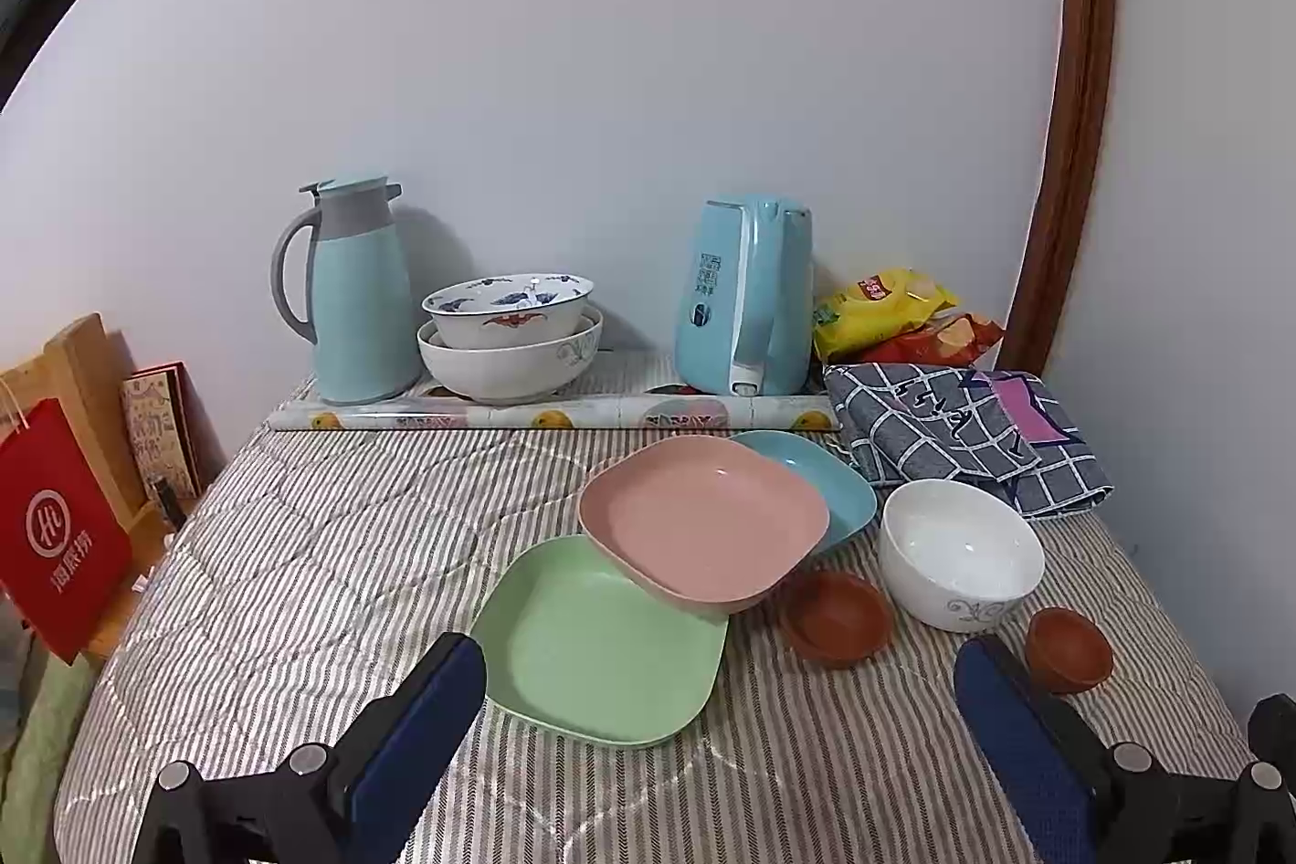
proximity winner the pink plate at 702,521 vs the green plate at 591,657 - the green plate
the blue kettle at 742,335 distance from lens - 19.0 inches
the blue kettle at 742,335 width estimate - 5.0 inches
